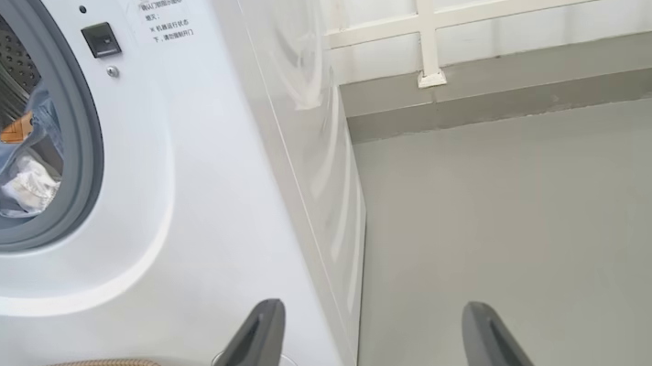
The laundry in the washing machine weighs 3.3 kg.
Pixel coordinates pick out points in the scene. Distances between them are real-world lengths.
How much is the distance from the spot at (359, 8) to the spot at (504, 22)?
34.4 cm.
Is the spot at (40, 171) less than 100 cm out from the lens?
Yes.
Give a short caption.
A gripper beside an open washing machine with clothes inside.
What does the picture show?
A white front-loading washing machine with laundry inside stands on a grey floor beside a raised grey ledge and a white railing, with two dark gripper fingers at the bottom edge.
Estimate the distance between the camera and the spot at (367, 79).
116.1 cm.
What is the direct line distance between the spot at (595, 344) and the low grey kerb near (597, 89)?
66.0 cm.
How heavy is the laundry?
3.3 kg
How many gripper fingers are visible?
Two gripper fingers are visible.
